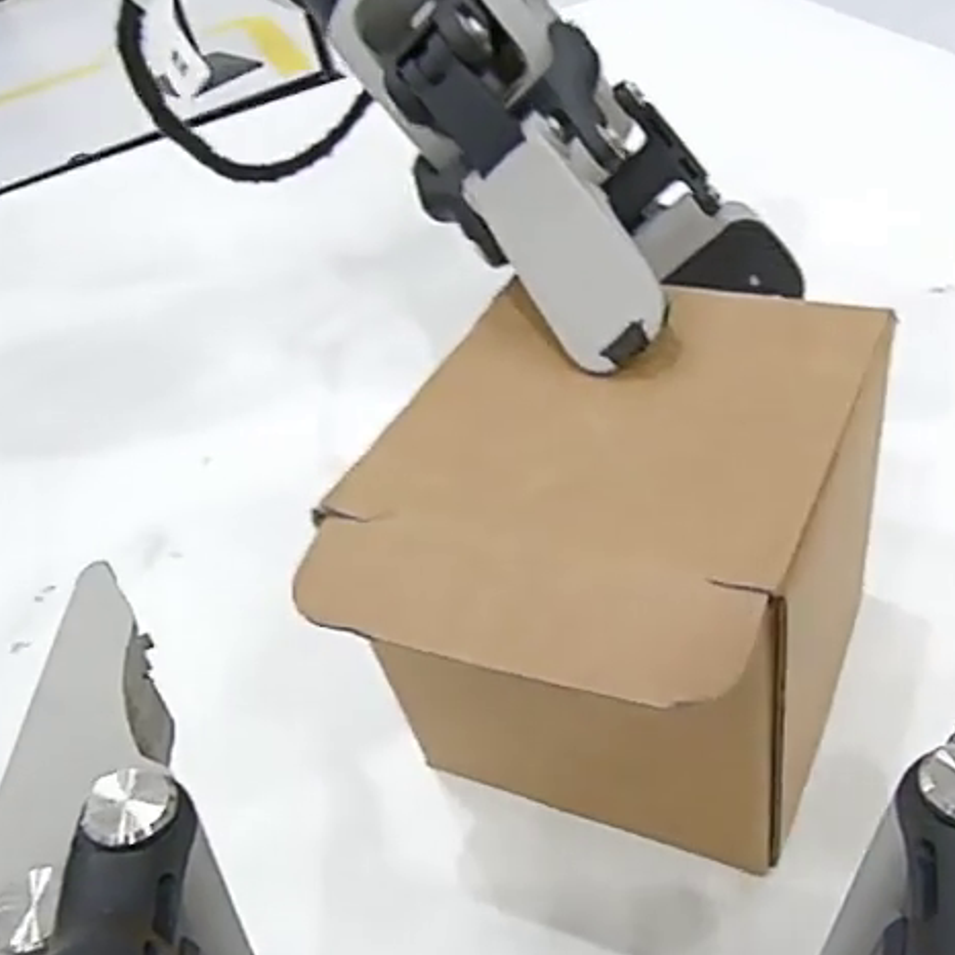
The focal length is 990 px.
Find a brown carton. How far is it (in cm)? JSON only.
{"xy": [601, 595], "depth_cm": 15.9}
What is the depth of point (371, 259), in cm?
40.7
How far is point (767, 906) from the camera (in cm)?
19.1
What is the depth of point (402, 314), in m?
0.373
